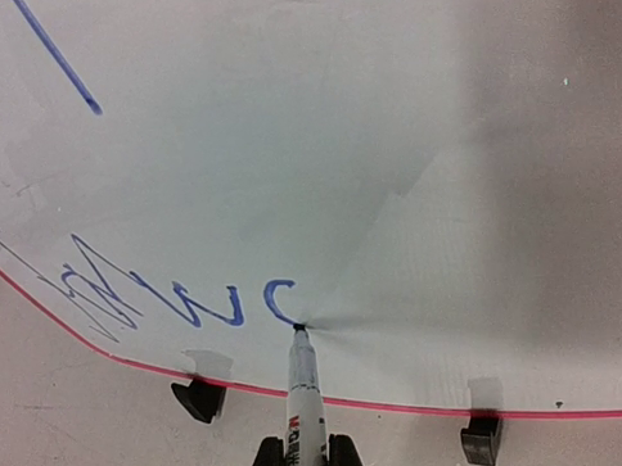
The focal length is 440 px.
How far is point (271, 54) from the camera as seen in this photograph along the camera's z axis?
7.3cm

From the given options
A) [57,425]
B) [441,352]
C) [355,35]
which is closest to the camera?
[355,35]

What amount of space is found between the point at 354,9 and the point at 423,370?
0.425ft

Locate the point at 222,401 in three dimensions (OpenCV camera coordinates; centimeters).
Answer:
(-5.2, 10.1, 24.8)

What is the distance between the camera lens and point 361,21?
2.52 inches

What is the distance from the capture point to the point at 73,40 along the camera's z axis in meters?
0.08

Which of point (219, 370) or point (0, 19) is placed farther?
point (219, 370)

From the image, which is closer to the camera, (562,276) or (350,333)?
(562,276)

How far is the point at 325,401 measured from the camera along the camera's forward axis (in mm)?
209

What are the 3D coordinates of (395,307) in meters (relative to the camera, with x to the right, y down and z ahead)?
(0.024, 0.021, 0.125)

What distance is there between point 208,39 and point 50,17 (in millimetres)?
38

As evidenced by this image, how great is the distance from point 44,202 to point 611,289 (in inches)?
6.89

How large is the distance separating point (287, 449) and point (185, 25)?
86 millimetres

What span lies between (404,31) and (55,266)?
17.4 centimetres

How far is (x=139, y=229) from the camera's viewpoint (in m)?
0.13

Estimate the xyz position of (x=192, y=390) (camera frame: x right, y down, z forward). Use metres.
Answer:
(-0.067, 0.089, 0.232)

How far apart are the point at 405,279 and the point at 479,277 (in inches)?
0.77

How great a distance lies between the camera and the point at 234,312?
152mm

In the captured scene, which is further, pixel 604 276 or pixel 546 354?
pixel 546 354

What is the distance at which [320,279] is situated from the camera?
12.3 centimetres

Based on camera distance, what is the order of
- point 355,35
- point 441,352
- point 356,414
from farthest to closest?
point 356,414
point 441,352
point 355,35

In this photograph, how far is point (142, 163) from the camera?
10.5 cm

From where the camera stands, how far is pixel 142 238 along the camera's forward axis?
13.2cm
